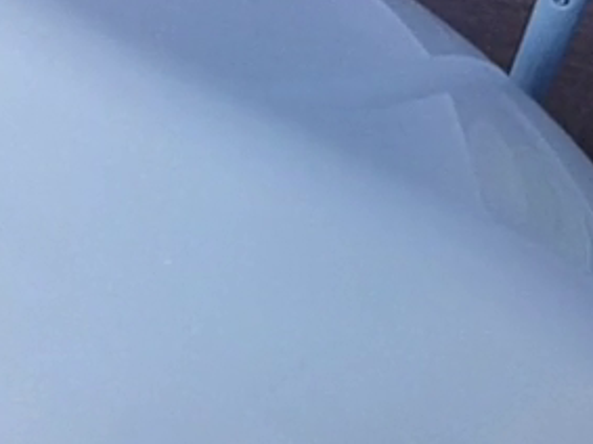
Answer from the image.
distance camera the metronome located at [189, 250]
about 6.1 centimeters

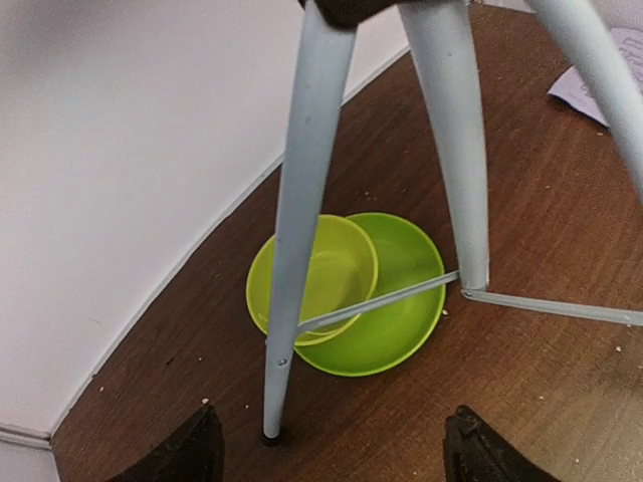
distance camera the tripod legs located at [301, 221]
about 10.1 centimeters

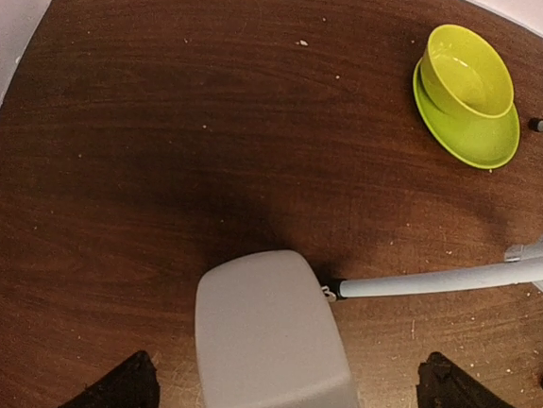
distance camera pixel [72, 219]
about 26.4 centimeters

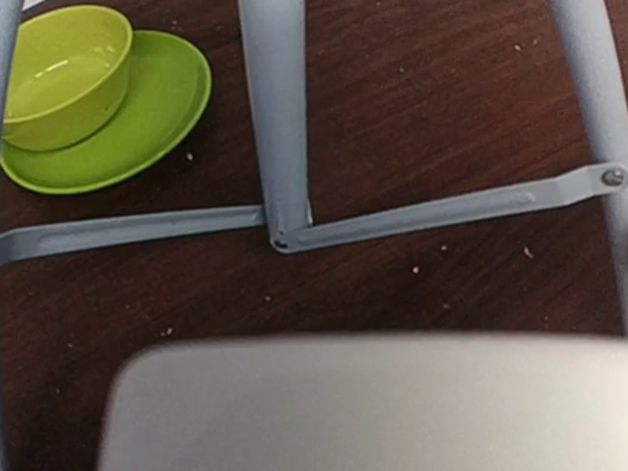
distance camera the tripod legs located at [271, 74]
about 15.4 centimeters

